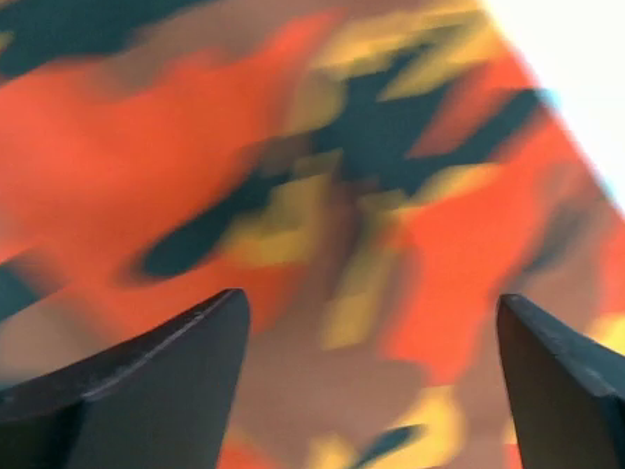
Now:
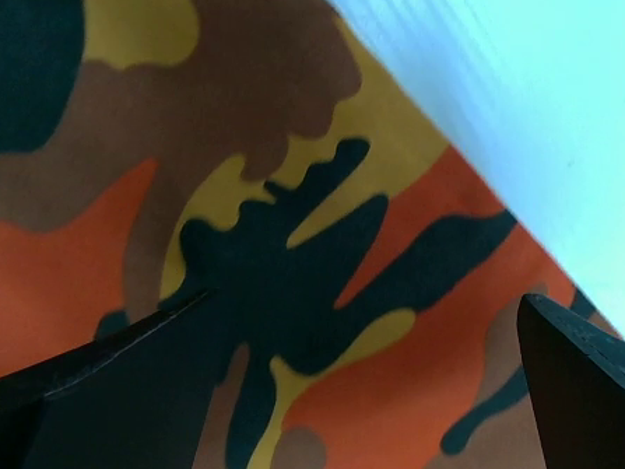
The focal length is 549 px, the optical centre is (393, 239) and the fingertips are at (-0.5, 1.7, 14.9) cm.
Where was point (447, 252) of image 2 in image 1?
[500, 119]
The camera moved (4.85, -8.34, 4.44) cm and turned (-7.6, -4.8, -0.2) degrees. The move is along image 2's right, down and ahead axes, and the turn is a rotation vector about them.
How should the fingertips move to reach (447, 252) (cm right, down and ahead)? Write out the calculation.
Same point in image 1: (500, 119)
Lens distortion: small
Corrected for the turn = (500, 119) rotated by (7.6, 4.8, 0.2) degrees = (555, 37)
Parallax in y = 37 − 252 = -215 px
Pixels from centre = 37 − 239 = -202 px
Depth = (focal length × move down − pixels from centre × move ahead) / parallax = (549 × (-8.34) − (-202) × 4.44) / (-215) = (-4578.66 − (-896.88)) / (-215) = -3681.78 / (-215) = 17.1 cm
Right of the camera = (x − centre x) × depth / focal length = (447 − 393) × 17.1 / 549 = 1.7 cm
Down from the camera = (y − centre y) × depth / focal length = (252 − 239) × 17.1 / 549 = 0.4 cm
Offset = (right, down, depth) − fingertips = (1.7, 0.4, 17.1) − (-0.5, 1.7, 14.9) = (2.2, -1.3, 2.2) cm
Would closing now pinch that exact spot? no
